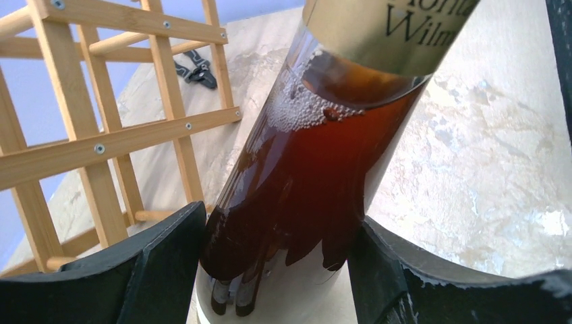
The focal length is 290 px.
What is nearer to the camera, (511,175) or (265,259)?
(265,259)

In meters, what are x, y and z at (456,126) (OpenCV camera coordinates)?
(0.169, -0.037, 0.292)

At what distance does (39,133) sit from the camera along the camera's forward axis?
0.495 meters

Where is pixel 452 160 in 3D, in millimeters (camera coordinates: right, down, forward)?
(156, -3, 276)

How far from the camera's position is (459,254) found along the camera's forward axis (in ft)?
0.775

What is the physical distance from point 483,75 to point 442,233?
0.184 m

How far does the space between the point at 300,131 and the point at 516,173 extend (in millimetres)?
257

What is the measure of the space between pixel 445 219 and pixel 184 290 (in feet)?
0.738

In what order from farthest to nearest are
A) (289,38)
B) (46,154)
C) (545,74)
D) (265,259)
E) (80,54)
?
(289,38), (80,54), (545,74), (46,154), (265,259)

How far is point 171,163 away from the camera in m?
0.429

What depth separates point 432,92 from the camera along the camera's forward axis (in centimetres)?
32.2

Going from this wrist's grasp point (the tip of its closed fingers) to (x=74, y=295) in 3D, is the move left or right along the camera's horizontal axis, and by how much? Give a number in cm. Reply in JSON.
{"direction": "left", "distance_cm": 3.5}

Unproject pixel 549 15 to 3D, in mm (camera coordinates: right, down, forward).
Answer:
(285, -162, 317)

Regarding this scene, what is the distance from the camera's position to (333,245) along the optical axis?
0.108 meters

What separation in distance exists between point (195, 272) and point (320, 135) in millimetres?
89

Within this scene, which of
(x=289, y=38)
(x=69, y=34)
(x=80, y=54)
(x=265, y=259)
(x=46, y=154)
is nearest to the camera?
(x=265, y=259)

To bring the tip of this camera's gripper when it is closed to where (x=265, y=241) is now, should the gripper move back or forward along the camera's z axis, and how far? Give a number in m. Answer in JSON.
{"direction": "back", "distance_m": 0.046}

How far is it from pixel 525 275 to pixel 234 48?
50.9cm

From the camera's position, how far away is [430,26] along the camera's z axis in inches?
2.54

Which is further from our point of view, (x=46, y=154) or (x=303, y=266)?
(x=46, y=154)

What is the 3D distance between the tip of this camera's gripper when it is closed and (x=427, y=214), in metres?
0.174

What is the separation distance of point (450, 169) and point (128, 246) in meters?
0.274

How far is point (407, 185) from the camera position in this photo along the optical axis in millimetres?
280

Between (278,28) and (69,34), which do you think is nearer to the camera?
(69,34)

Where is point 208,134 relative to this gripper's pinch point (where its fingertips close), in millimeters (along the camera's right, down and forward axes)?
(-113, -66, 281)

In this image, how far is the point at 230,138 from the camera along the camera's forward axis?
0.407 m

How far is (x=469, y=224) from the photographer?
244 millimetres
